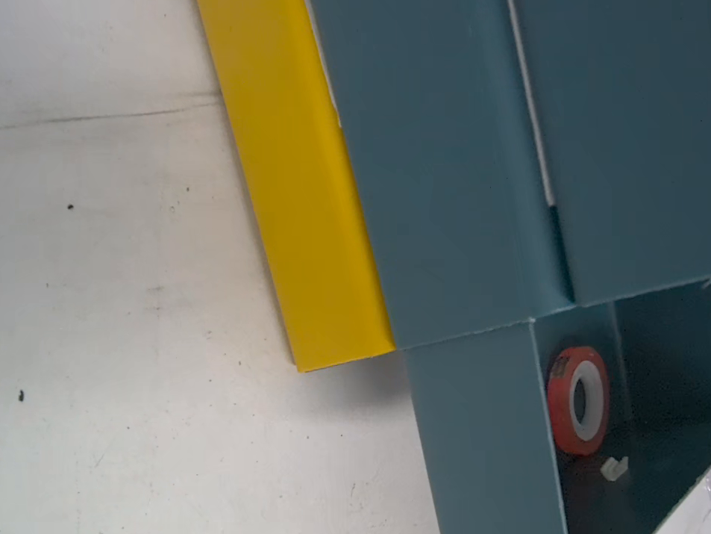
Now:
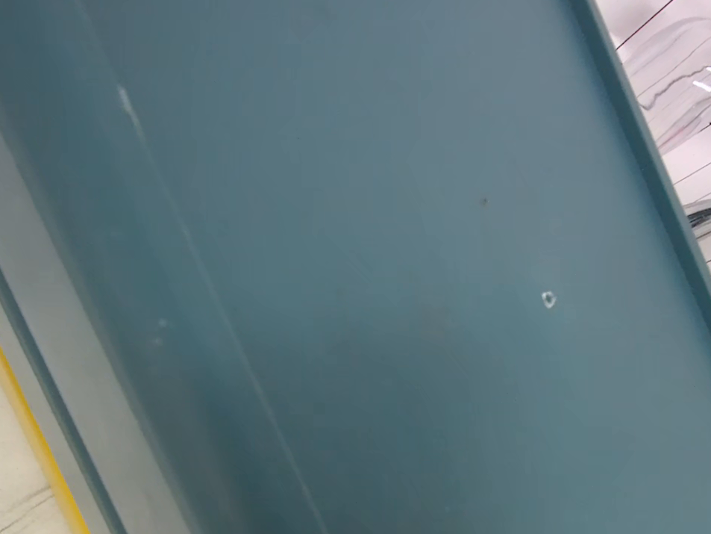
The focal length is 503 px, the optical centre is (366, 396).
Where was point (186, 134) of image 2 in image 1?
out of view
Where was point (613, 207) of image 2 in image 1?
out of view
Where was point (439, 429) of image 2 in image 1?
out of view
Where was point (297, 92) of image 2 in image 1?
out of view
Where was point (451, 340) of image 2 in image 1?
out of view
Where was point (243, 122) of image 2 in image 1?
out of view
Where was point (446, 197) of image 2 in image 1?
out of view
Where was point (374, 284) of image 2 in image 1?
out of view
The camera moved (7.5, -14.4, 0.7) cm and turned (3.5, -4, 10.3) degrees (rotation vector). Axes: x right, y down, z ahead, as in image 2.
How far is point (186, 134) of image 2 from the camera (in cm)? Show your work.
Match in image 1: out of view, so can't triangulate
Depth ≈ 7.8 cm
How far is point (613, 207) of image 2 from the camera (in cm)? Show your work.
Match in image 1: out of view, so can't triangulate
Depth ≈ 15.1 cm
